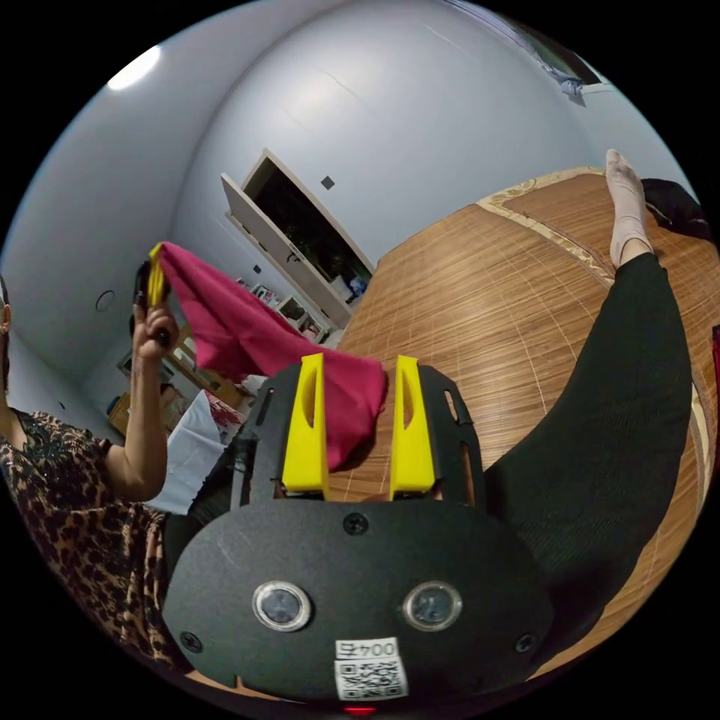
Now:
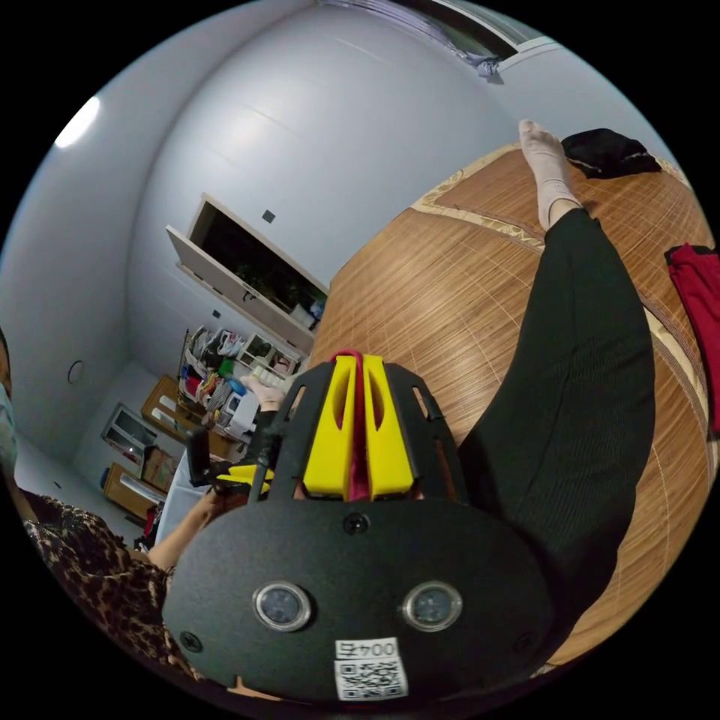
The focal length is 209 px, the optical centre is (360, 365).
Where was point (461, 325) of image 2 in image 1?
[516, 335]
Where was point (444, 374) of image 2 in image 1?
[488, 381]
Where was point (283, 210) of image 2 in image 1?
[342, 178]
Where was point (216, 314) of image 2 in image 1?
[257, 269]
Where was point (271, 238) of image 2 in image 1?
[326, 205]
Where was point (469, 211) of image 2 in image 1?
[539, 222]
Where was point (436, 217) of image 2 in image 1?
[502, 220]
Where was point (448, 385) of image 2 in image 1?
[490, 393]
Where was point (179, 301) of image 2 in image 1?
[222, 250]
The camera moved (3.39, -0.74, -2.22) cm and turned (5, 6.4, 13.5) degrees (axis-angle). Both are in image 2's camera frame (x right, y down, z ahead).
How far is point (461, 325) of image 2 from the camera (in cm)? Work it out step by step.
In image 1: (516, 335)
Lens distortion: too large to triangulate
Estimated depth ≈ 38.8 cm
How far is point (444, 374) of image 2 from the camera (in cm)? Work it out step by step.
In image 1: (488, 381)
Lens distortion: too large to triangulate
Estimated depth ≈ 36.4 cm
